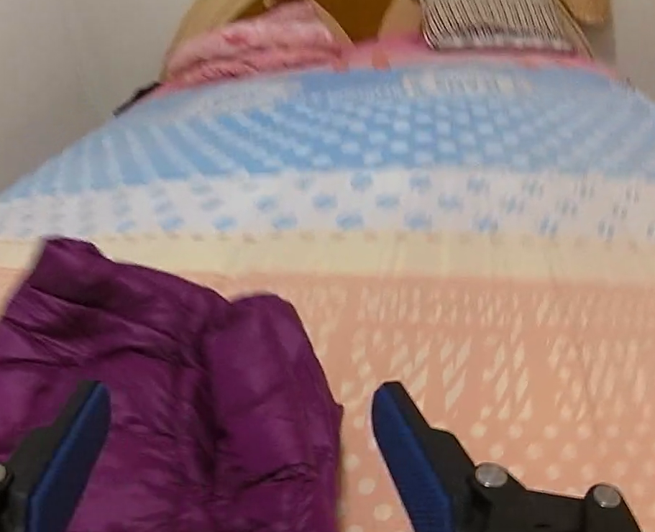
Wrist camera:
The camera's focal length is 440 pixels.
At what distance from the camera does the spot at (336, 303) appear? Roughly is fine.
Approximately 0.37 metres.

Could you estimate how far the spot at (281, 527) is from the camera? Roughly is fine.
The depth is 0.14 metres.

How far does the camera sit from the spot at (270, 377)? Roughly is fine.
The camera is 0.20 metres from the spot at (270, 377).

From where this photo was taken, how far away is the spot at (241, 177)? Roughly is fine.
Depth: 0.61 metres.

